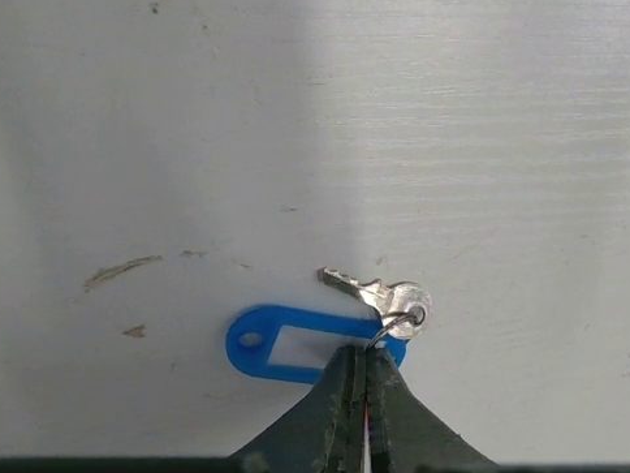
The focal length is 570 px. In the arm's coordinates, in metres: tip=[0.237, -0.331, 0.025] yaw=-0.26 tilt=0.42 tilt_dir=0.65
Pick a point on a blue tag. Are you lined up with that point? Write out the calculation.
Blue tag: at (257, 326)
Spot straight below the gripper: (361, 346)
Offset right in the picture ≈ -0.027 m
Offset up in the picture ≈ 0.013 m
Picture right, in the arm's axes = (cos(yaw), sin(yaw)) = (cos(-0.26), sin(-0.26)) = (0.966, -0.257)
Picture up, in the arm's axes = (-sin(yaw), cos(yaw)) = (0.257, 0.966)
Move = offset right × picture right + offset up × picture up = -0.027 × (0.966, -0.257) + 0.013 × (0.257, 0.966) = (-0.023, 0.019) m
Target = tip + move = (0.237, -0.331) + (-0.023, 0.019) = (0.214, -0.312) m
Distance to move = √((-0.023)² + 0.019²) = 0.030 m
Lined up (within 0.02 m)? 0.030 ≥ 0.02, so no
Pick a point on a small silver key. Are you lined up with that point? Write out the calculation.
Small silver key: at (398, 299)
Spot straight below the gripper: (361, 346)
Offset right in the picture ≈ 0.010 m
Offset up in the picture ≈ 0.014 m
Picture right, in the arm's axes = (cos(yaw), sin(yaw)) = (cos(-0.26), sin(-0.26)) = (0.966, -0.257)
Picture up, in the arm's axes = (-sin(yaw), cos(yaw)) = (0.257, 0.966)
Move = offset right × picture right + offset up × picture up = 0.010 × (0.966, -0.257) + 0.014 × (0.257, 0.966) = (0.013, 0.011) m
Target = tip + move = (0.237, -0.331) + (0.013, 0.011) = (0.250, -0.320) m
Distance to move = √(0.013² + 0.011²) = 0.017 m
Lined up (within 0.02 m)? 0.017 < 0.02, so yes
